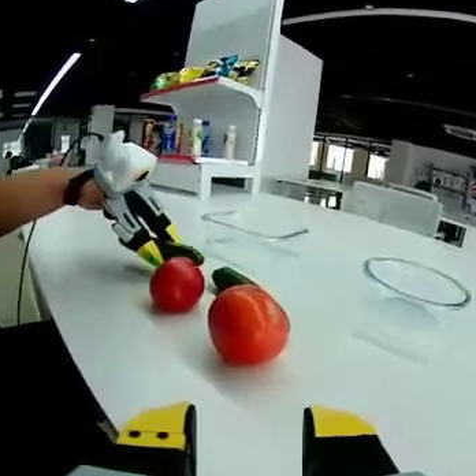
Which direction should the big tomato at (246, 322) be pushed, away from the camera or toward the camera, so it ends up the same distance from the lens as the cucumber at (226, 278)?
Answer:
away from the camera
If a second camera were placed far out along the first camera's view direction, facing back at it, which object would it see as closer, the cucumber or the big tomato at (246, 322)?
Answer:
the cucumber
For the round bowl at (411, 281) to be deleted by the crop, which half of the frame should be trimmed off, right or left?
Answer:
right
